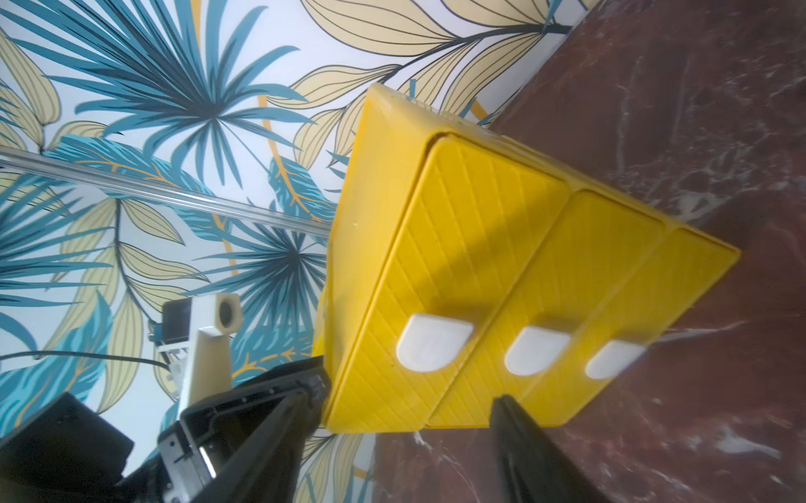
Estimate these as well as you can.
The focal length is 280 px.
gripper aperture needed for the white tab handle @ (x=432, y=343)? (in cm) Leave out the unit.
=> 3.4
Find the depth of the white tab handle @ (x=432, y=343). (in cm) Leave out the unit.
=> 14.8
